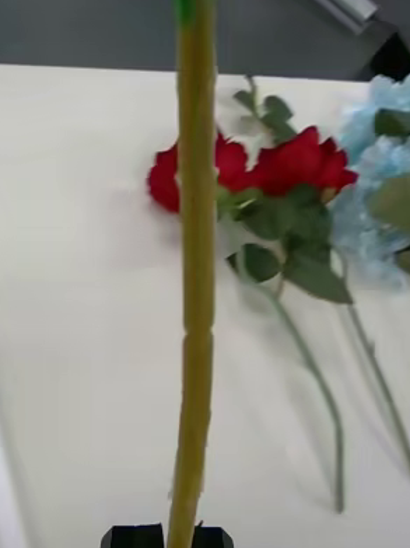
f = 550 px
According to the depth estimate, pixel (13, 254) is fifteen inches from the camera.
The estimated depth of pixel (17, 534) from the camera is eleven inches.
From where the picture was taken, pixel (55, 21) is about sixty-nine inches away.
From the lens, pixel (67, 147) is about eighteen inches away.
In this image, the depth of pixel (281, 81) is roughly twenty-six inches.
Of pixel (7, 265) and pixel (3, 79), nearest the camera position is pixel (7, 265).
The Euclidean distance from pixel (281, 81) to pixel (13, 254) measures sixteen inches.
